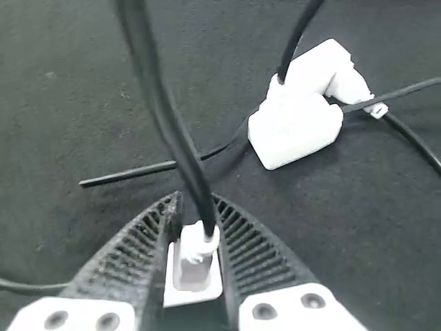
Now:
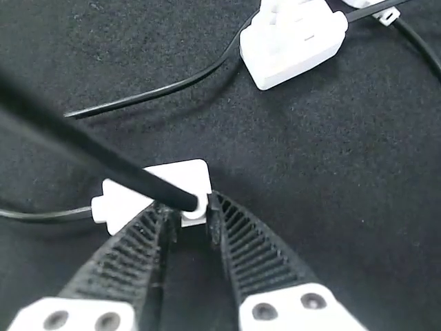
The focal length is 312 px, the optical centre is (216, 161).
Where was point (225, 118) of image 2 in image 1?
[234, 193]
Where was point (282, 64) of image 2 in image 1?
[287, 145]
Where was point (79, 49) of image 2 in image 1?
[106, 129]
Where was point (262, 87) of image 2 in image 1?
[269, 166]
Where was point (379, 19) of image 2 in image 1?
[370, 113]
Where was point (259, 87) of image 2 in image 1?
[266, 167]
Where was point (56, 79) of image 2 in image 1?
[80, 153]
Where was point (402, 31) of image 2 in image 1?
[392, 124]
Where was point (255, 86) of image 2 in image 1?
[262, 166]
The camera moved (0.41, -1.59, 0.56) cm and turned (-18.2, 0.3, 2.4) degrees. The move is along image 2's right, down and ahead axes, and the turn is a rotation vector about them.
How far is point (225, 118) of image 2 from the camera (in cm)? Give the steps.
In image 1: (234, 193)
Lens distortion: small
With the camera's turn undone = (234, 193) rotated by (18.2, -0.3, -2.4) degrees = (232, 92)
Parallax in y = 92 - 118 = -26 px
Pixels from centre = 92 - 161 = -69 px
Depth = (focal length * move down - pixels from centre * move ahead) / parallax = (312 * (-1.59) - (-69) * 0.56) / (-26) = (-496.08 - (-38.64)) / (-26) = -457.44 / (-26) = 17.6 cm
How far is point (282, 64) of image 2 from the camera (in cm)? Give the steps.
In image 1: (287, 145)
Lens distortion: small
With the camera's turn undone = (287, 145) rotated by (18.2, -0.3, -2.4) degrees = (287, 37)
Parallax in y = 37 - 64 = -27 px
Pixels from centre = 37 - 161 = -124 px
Depth = (focal length * move down - pixels from centre * move ahead) / parallax = (312 * (-1.59) - (-124) * 0.56) / (-27) = (-496.08 - (-69.44)) / (-27) = -426.64 / (-27) = 15.8 cm
